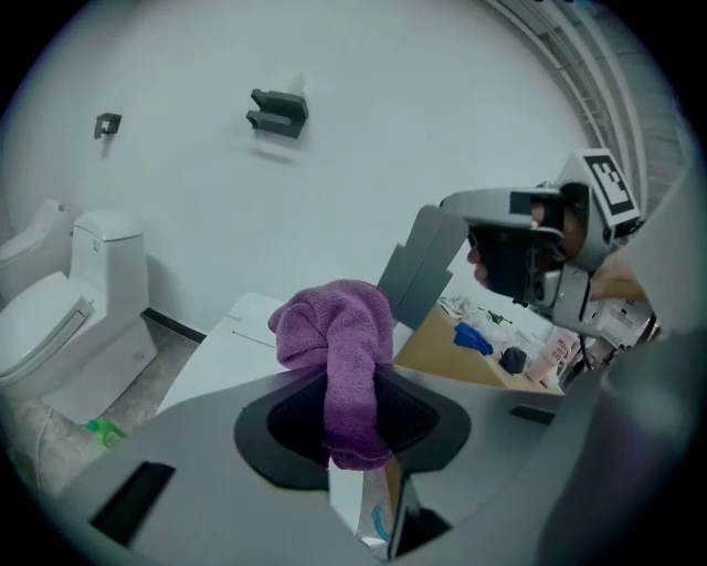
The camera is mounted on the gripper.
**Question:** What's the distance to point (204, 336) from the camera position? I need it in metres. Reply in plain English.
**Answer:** Measured from the camera, point (204, 336) is 0.684m away.

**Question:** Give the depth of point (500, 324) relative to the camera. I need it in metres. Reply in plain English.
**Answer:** Point (500, 324) sits 0.698m from the camera.

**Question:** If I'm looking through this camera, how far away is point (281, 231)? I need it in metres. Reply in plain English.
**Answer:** Relative to the camera, point (281, 231) sits at a depth of 0.534m.

